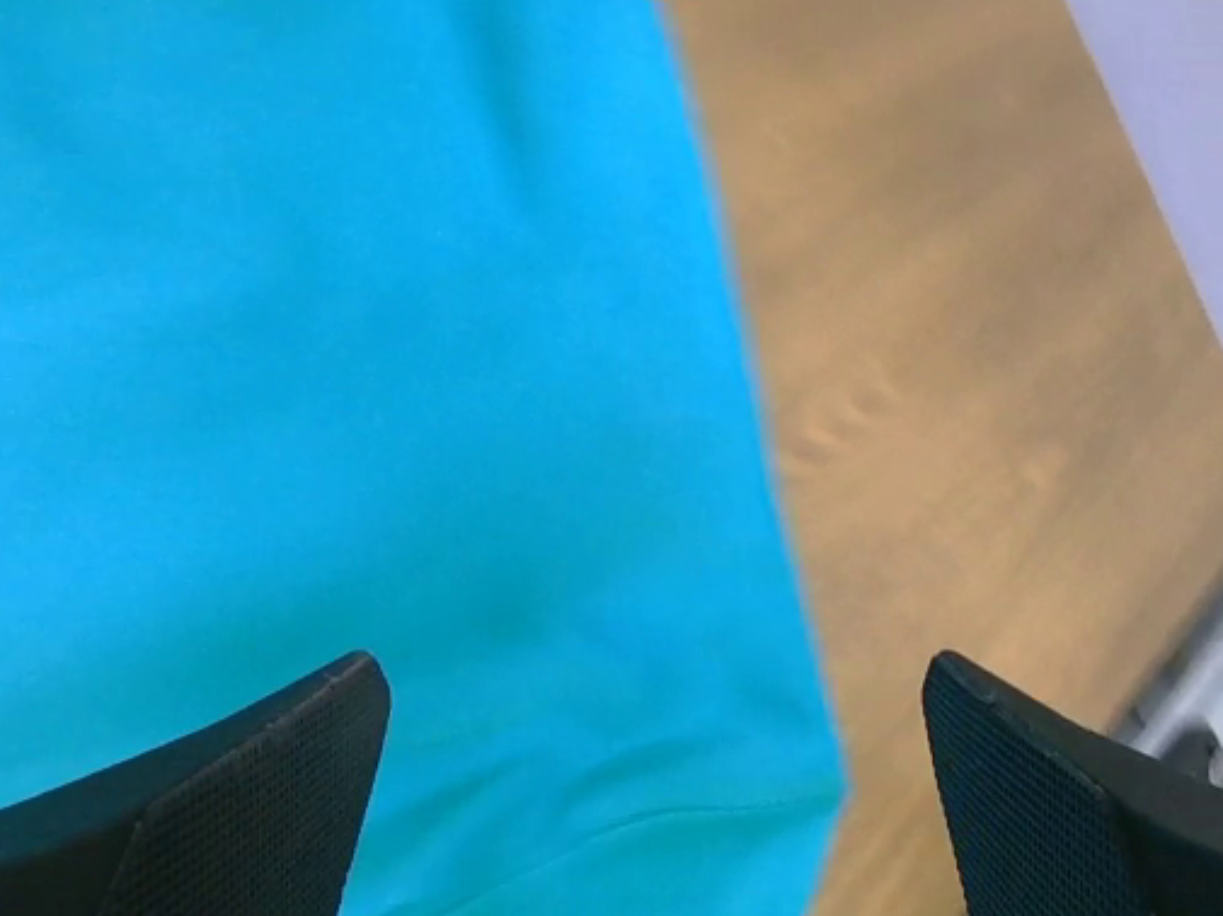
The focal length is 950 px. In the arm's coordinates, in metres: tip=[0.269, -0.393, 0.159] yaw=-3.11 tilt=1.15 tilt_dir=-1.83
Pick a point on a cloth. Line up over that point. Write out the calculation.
Cloth: at (325, 340)
Going straight down, the gripper lands at: (413, 704)
Gap right in the image ≈ -0.030 m
Gap up in the image ≈ 0.100 m
Image right, in the arm's axes = (cos(yaw), sin(yaw)) = (cos(-3.11), sin(-3.11)) = (-1.000, -0.032)
Image up, in the arm's axes = (-sin(yaw), cos(yaw)) = (0.032, -1.000)
Move = gap right * image right + gap up * image up = -0.030 * (-1.000, -0.032) + 0.100 * (0.032, -1.000) = (0.033, -0.099) m
Goal = tip + move = (0.269, -0.393) + (0.033, -0.099) = (0.302, -0.492) m
Length of the move = sqrt(0.033^2 + (-0.099)^2) = 0.104 m
Lined up before moving (within 0.02 m)? 0.104 >= 0.02, so no
